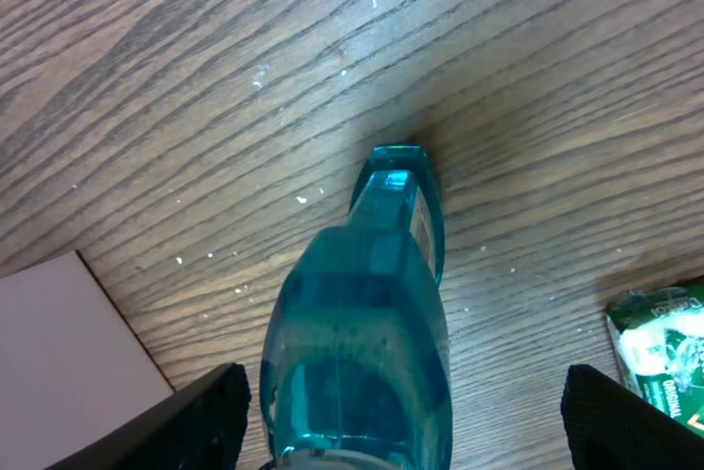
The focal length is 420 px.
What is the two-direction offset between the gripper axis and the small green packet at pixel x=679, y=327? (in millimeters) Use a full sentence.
The in-plane displacement from the gripper axis to the small green packet at pixel x=679, y=327 amounts to 123mm to the right and 42mm down.
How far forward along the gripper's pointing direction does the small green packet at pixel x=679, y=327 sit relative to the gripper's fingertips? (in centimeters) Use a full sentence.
The fingertips would come level with the small green packet at pixel x=679, y=327 after a forward move of 7.9cm.
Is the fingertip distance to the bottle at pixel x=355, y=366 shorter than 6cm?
yep
